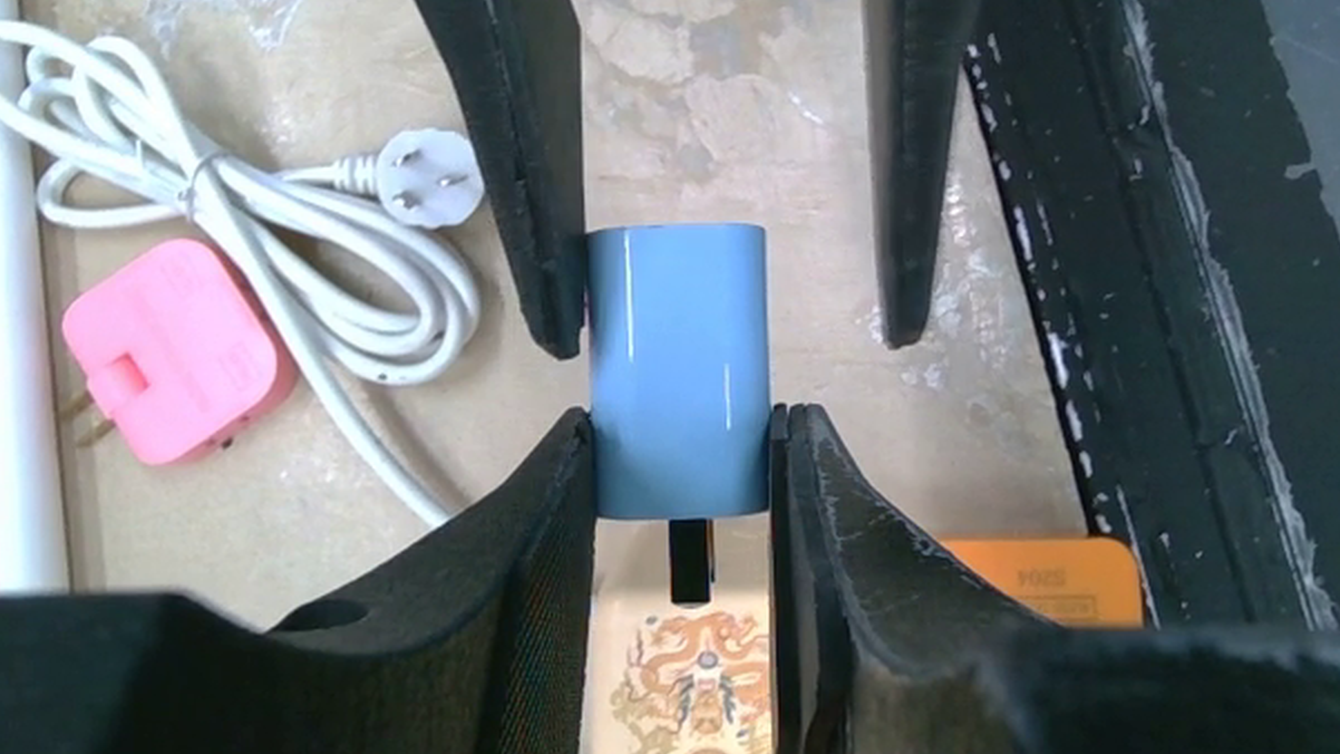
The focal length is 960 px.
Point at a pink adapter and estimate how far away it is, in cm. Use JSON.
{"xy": [179, 351], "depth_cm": 31.0}
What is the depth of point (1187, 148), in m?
0.343
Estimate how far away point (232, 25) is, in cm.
34.9
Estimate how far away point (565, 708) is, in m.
0.108
